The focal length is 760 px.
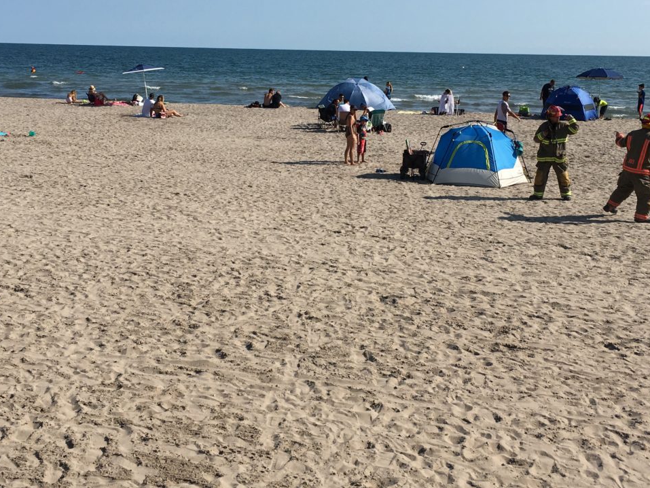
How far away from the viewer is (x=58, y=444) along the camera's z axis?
17.8 ft

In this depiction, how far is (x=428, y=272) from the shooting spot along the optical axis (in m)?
9.42

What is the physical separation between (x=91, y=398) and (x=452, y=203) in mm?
8793

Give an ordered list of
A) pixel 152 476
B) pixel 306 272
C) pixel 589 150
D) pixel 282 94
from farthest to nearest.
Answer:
pixel 282 94, pixel 589 150, pixel 306 272, pixel 152 476

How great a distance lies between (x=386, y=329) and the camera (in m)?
7.55

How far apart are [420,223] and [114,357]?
630 cm

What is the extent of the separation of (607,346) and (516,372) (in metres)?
1.18

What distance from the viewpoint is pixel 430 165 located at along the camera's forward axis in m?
15.8

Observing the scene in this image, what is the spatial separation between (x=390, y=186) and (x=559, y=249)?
16.6ft

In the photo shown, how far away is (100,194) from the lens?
1347 centimetres

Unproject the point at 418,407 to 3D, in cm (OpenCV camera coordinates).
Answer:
(73, 127, 604)

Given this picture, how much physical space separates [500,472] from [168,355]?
310 centimetres

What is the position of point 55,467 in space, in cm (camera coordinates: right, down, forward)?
(-177, 146, 513)

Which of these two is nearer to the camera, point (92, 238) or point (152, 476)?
point (152, 476)

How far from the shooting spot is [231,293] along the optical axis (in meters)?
8.48

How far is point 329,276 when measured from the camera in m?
9.15

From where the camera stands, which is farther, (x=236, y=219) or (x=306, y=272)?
(x=236, y=219)

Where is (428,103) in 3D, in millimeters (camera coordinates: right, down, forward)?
(5996, -8151, 43392)

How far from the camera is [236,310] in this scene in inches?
314

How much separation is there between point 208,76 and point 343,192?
5285 cm

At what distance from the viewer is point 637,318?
7968 millimetres

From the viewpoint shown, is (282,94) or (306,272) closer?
(306,272)

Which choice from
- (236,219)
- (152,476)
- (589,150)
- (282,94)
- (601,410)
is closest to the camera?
(152,476)
